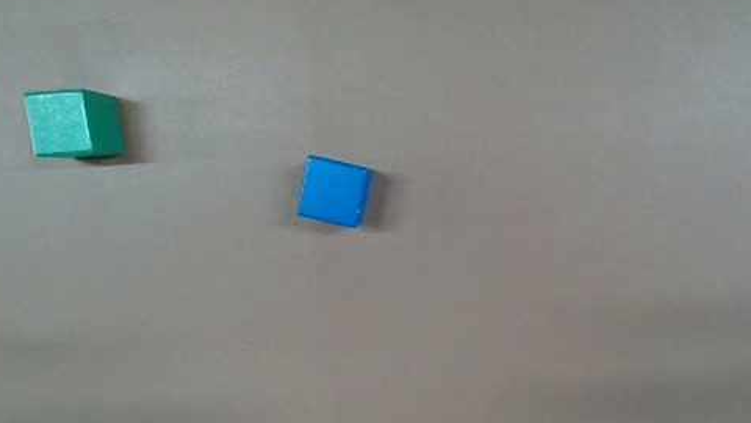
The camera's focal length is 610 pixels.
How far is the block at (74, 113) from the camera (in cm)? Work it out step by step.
Physical size ≈ 5.3 cm
Opposite edges: (74, 90), (74, 157)
Size in pixels = 157 - 90 = 67 px
Distance = focal length × physical size / size in pixels = 610 × 5.3 / 67 = 48.3 cm
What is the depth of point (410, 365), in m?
0.567
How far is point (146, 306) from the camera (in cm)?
55.9
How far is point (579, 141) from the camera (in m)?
0.526
